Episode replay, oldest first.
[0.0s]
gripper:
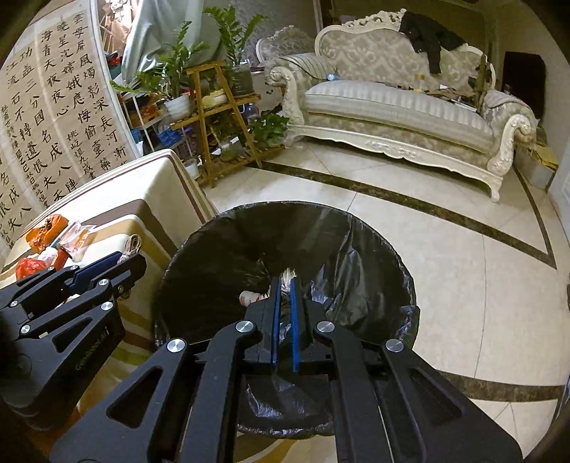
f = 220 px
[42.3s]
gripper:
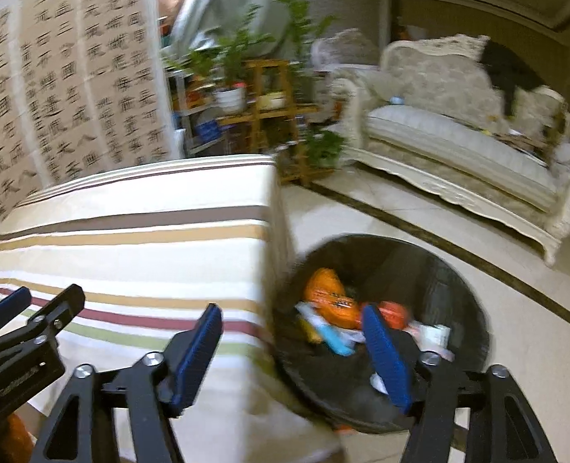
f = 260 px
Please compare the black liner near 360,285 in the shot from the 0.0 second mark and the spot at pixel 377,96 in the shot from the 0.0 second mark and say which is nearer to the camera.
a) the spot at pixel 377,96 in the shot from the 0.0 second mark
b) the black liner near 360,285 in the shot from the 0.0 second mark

b

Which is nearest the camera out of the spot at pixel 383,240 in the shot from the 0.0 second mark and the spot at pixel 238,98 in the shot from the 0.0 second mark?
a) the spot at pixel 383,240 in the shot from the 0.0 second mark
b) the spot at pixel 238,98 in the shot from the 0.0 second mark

a

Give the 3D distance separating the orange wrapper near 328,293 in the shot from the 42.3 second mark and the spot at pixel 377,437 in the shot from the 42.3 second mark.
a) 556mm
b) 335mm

a

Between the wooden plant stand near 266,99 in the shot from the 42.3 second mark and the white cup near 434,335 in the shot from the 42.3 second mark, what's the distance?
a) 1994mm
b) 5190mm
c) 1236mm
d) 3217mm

c

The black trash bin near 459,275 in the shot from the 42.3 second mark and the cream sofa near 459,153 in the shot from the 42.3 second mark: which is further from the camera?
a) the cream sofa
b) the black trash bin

a

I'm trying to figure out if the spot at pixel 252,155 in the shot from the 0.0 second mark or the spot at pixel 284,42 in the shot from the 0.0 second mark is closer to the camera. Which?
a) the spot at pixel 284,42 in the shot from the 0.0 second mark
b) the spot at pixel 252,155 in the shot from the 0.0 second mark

b

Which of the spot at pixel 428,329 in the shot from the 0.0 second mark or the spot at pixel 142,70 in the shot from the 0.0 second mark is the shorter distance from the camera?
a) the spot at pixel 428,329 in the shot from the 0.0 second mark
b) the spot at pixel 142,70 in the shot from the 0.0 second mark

a

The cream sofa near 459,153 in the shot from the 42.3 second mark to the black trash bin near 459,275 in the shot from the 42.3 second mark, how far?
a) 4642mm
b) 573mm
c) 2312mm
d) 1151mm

d

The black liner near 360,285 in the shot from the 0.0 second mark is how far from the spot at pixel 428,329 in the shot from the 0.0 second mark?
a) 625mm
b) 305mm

a

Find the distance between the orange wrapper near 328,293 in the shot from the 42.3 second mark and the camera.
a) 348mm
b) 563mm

a

